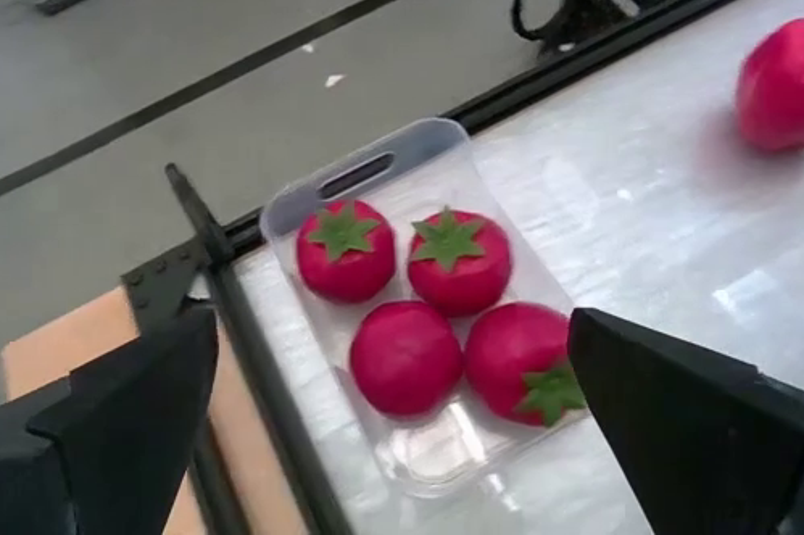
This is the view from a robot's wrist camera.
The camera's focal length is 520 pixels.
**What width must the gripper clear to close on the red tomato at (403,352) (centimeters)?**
6.2 cm.

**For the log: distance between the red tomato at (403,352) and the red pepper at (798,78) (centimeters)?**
29.1 cm.

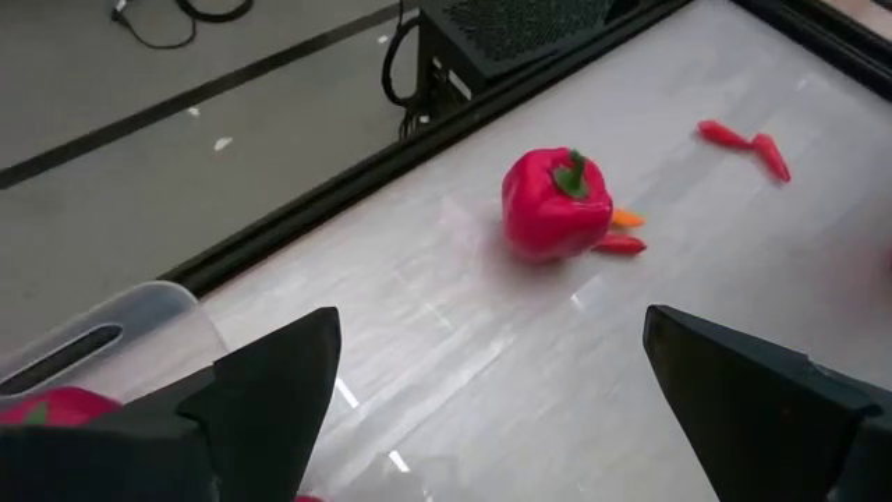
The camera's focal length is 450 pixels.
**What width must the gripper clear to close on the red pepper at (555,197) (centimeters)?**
7.2 cm.

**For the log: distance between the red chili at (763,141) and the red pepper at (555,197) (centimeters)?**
28.4 cm.

